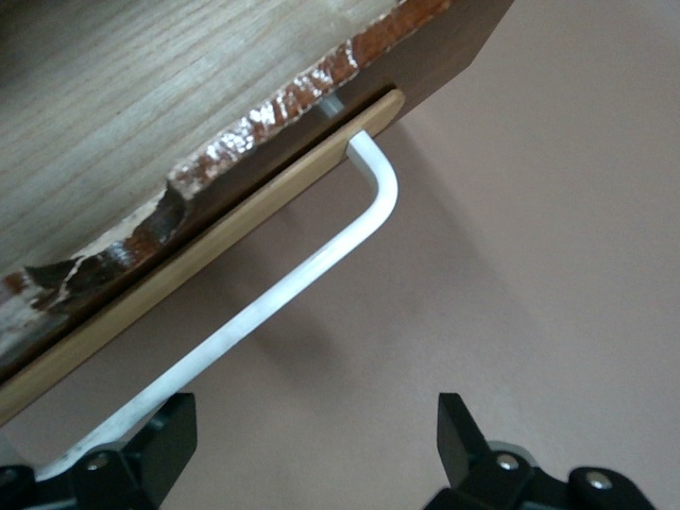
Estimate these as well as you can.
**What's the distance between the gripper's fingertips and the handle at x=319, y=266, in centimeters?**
About 6.6 cm.

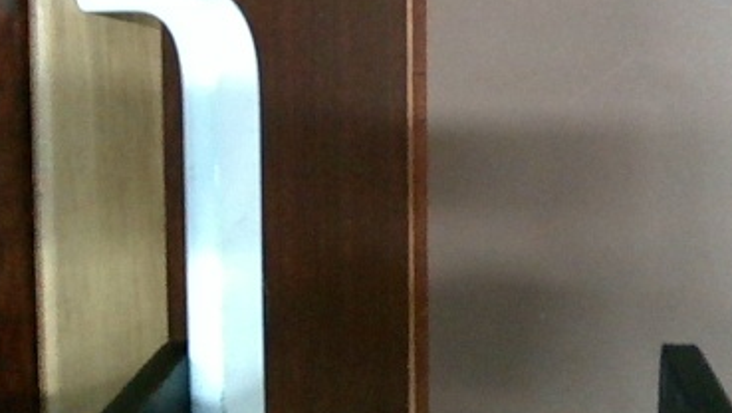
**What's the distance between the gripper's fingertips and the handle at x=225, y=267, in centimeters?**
About 5.5 cm.

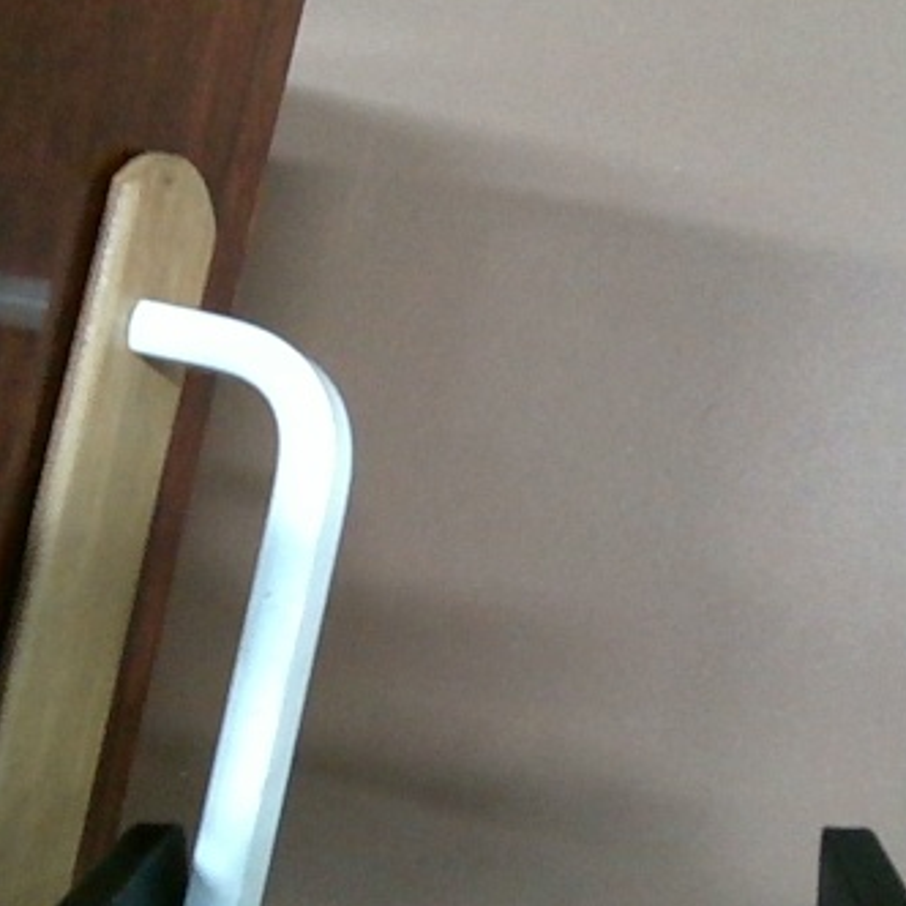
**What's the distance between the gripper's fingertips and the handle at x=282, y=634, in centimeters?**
About 5.7 cm.

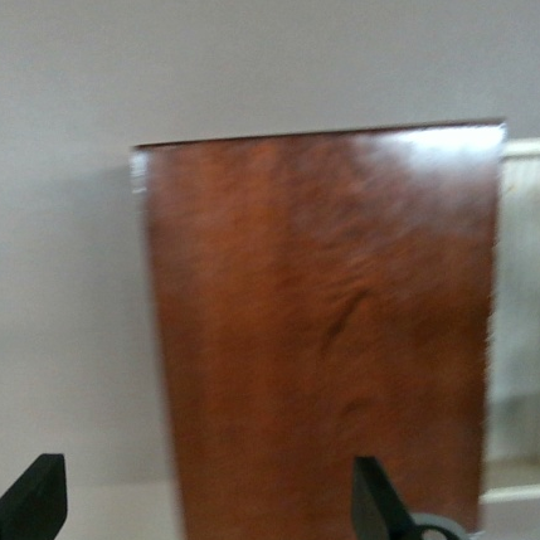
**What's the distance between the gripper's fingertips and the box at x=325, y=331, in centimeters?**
About 22.0 cm.

